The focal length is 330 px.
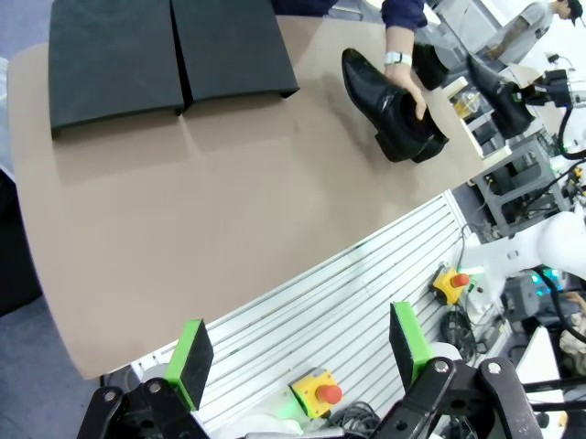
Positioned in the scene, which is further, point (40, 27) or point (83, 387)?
point (40, 27)

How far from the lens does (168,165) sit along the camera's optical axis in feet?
1.643

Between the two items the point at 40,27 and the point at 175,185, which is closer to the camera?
the point at 175,185

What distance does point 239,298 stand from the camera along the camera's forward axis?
490 millimetres

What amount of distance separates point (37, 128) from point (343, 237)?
57.9cm

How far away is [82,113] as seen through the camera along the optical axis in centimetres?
39.1

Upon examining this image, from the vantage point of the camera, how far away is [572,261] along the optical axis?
60.4 centimetres

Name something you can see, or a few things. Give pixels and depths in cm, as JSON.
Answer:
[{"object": "red stop button", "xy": [329, 394], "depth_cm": 54.5}]

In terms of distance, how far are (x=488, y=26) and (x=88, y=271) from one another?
4340 millimetres

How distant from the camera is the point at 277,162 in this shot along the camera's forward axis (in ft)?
1.963

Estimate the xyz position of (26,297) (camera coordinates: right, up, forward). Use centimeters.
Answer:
(-75.4, -20.4, 69.4)

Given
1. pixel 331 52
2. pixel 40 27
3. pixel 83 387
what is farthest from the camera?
pixel 40 27

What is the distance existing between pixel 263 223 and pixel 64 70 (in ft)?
1.347

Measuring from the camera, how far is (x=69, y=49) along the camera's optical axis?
374 mm

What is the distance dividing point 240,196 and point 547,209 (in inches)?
119.84

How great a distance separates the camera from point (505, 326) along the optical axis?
0.962 m

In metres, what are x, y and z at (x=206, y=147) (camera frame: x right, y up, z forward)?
(-0.151, 0.132, 0.541)

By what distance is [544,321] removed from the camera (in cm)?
201.8
